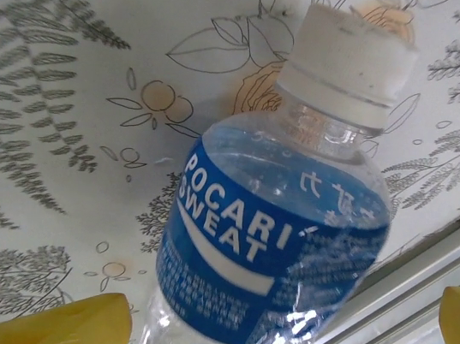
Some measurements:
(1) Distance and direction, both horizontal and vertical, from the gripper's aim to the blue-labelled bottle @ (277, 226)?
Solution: Left 0.1cm, up 3.1cm.
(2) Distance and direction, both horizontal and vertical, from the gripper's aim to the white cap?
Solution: Right 1.4cm, up 6.3cm.
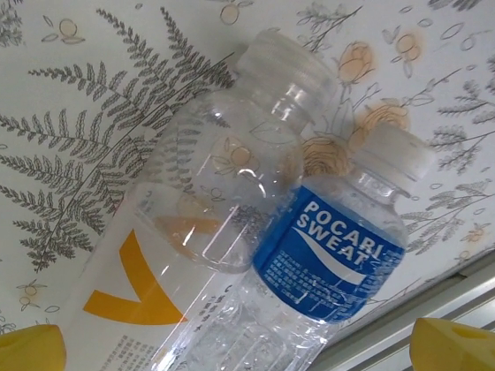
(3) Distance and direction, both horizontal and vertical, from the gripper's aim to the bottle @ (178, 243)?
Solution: Left 2.1cm, up 0.5cm.
